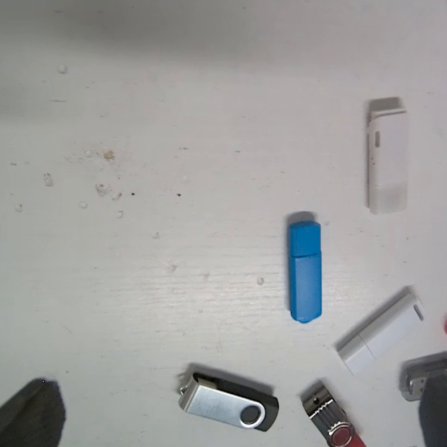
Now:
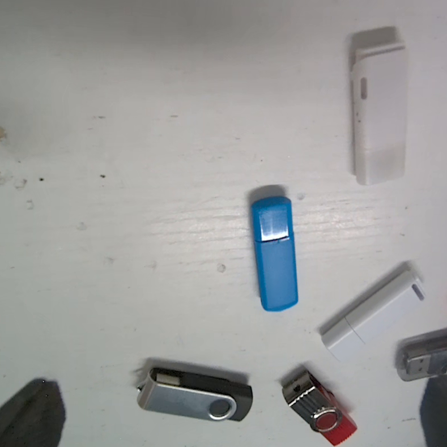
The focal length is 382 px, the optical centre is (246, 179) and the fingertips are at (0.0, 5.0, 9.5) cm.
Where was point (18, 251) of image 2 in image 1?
[103, 254]
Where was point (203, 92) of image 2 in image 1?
[260, 134]
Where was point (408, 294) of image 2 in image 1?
[411, 314]
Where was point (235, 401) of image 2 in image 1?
[264, 409]
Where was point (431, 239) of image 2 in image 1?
[427, 267]
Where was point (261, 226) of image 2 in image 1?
[295, 244]
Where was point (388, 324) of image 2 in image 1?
[395, 341]
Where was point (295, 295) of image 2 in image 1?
[319, 309]
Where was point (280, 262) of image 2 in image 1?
[309, 278]
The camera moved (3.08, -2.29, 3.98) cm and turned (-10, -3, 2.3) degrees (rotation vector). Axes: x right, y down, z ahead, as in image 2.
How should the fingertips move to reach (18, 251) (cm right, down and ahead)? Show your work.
Match in image 1: (103, 254)
Lens distortion: small
Without the rotation = (103, 254) rotated by (10, 3, -2.3) degrees = (130, 191)
Disparity in x = 130 − 18 = 112 px
Pixels from centre = 130 − 246 = -116 px
Depth = (focal length × move right − pixels from centre × move ahead) / disparity = (382 × 3.08 − (-116) × 3.98) / 112 = (1176.56 − (-461.68)) / 112 = 1638.24 / 112 = 14.6 cm
Right of the camera ≈ -8.7 cm
Down from the camera ≈ 2.6 cm
Offset = (right, down, depth) − fingertips = (-8.7, 2.6, 14.6) − (0.0, 5.0, 9.5) = (-8.7, -2.4, 5.1) cm
Between the fingers? no
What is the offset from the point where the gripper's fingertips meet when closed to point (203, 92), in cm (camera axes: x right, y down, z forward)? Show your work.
Match in image 1: (260, 134)
Lens distortion: small
Without the rotation = (260, 134) rotated by (10, 3, -2.3) degrees = (278, 63)
Disparity in x = 278 − 203 = 75 px
Pixels from centre = 278 − 246 = 32 px
Depth = (focal length × move right − pixels from centre × move ahead) / disparity = (382 × 3.08 − 32 × 3.98) / 75 = (1176.56 − 127.36) / 75 = 1049.2 / 75 = 14.0 cm
Right of the camera ≈ -1.6 cm
Down from the camera ≈ -3.0 cm
Offset = (right, down, depth) − fingertips = (-1.6, -3.0, 14.0) − (0.0, 5.0, 9.5) = (-1.6, -8.0, 4.5) cm
Between the fingers? no
